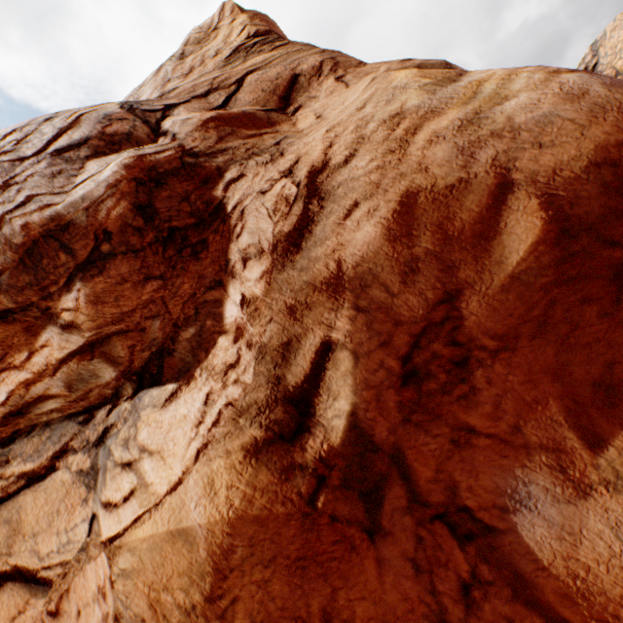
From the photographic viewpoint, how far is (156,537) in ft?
14.0

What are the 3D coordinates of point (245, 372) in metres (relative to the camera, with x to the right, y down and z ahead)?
(-1.17, 1.08, 5.54)

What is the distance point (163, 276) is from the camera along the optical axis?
22.5ft

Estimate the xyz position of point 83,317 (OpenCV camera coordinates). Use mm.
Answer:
(-5064, 140, 6910)

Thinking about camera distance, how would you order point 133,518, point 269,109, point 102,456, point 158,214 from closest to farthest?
point 133,518 < point 102,456 < point 158,214 < point 269,109

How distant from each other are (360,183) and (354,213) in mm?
568

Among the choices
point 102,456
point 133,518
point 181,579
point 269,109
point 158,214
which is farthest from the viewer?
point 269,109

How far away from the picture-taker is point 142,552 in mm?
4285

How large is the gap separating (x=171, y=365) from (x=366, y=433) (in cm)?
440

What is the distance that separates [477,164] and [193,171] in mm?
5921

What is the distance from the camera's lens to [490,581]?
407 cm

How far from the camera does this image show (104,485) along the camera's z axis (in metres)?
5.12

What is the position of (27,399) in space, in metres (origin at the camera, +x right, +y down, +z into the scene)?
(-6.23, 1.93, 6.84)

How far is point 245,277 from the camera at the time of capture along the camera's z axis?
594 cm

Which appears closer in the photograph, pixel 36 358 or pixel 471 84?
pixel 471 84

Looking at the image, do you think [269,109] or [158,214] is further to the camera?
[269,109]

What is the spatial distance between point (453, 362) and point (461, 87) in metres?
5.04

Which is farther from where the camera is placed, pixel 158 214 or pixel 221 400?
pixel 158 214

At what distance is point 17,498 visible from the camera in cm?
592

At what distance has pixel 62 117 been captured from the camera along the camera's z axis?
971cm

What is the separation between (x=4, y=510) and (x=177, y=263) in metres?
5.72

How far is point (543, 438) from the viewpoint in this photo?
14.1 feet

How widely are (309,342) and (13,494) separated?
6.47m
